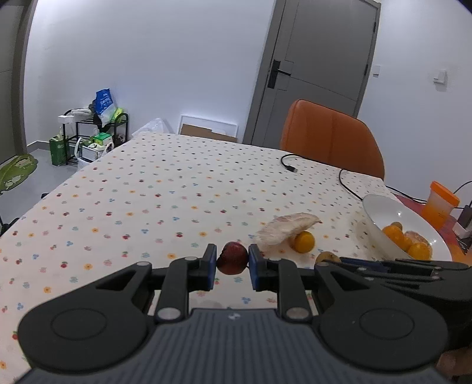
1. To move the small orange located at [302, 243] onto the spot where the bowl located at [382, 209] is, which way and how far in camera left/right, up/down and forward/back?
0.201 m right / 0.026 m up / 0.111 m forward
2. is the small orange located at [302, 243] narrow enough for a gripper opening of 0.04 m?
yes
